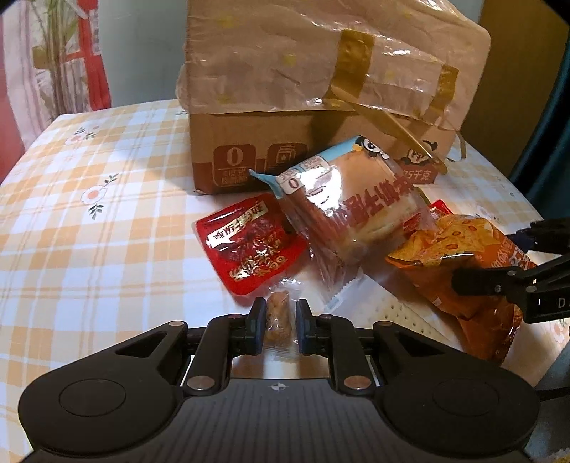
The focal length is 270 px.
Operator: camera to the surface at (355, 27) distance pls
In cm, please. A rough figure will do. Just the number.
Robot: 14
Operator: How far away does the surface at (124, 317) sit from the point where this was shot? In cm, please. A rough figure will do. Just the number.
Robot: 15
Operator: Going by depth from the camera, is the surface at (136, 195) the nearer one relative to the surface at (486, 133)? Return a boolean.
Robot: True
